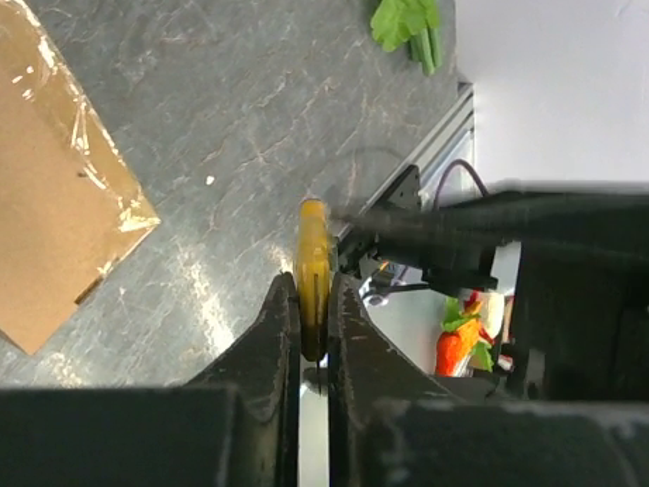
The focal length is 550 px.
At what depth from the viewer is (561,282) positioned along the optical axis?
19.1 cm

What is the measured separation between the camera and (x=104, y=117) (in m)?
0.31

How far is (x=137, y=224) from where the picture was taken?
28.4 centimetres

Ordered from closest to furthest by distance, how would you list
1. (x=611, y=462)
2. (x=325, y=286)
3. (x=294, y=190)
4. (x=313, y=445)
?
1. (x=611, y=462)
2. (x=325, y=286)
3. (x=294, y=190)
4. (x=313, y=445)

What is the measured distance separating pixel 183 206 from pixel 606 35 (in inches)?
22.73

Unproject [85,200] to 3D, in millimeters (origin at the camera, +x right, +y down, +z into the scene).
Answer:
(-112, -20, 255)

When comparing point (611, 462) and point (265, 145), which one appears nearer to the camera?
point (611, 462)

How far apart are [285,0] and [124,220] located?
0.765 feet

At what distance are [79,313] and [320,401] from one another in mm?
341

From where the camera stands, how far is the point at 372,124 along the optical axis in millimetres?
578

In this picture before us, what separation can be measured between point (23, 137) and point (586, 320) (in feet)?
0.73

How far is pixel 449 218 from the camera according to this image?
0.551ft

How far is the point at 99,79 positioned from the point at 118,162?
6.8 cm

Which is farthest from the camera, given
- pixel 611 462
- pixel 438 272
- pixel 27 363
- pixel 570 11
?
pixel 570 11

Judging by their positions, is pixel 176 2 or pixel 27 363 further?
pixel 176 2

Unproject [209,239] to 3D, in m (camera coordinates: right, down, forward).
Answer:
(-0.086, -0.003, 0.410)

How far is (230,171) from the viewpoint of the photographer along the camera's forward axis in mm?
411

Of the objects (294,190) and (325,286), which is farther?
(294,190)

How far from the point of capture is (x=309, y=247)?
0.464ft

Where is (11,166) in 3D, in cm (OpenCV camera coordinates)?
(-12.8, -3.1, 22.3)

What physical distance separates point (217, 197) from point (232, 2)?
138 millimetres

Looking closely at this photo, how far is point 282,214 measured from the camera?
18.89 inches

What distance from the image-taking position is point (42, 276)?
247mm
